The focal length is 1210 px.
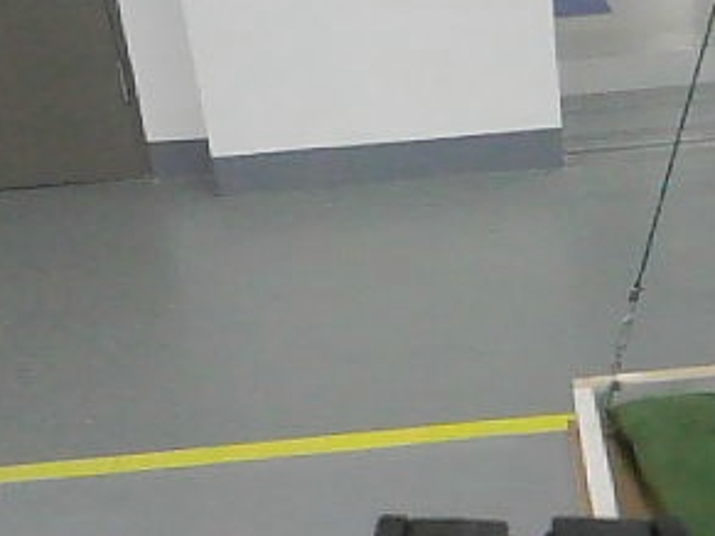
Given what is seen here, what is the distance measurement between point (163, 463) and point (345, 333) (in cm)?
51.7

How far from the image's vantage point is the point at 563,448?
1.920 m

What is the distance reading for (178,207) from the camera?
3424 millimetres

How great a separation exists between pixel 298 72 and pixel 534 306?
1180mm

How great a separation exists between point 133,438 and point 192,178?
5.171 feet

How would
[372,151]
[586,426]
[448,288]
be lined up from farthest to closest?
[372,151]
[448,288]
[586,426]

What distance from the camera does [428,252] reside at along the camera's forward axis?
111.67 inches

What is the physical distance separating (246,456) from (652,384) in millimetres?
681

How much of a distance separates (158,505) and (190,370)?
48.6cm

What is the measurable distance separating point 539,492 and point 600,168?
1.595 m

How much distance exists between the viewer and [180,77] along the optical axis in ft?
11.906

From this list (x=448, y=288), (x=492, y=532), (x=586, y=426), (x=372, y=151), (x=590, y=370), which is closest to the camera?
(x=492, y=532)

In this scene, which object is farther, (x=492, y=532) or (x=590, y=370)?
(x=590, y=370)

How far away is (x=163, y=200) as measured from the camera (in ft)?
11.452

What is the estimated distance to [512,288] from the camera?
255.2 centimetres

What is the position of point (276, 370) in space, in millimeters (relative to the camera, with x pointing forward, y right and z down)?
(2358, -152, 195)

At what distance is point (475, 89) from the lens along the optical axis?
3.282 m

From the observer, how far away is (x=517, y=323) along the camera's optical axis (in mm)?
2394

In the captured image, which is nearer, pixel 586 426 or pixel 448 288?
pixel 586 426

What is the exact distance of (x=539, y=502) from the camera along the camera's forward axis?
1.786m

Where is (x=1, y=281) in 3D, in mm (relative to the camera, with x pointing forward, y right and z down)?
(3052, -836, 33)

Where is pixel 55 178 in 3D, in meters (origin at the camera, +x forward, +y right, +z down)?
(3.786, -0.884, -0.266)

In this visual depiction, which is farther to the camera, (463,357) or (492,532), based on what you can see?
(463,357)
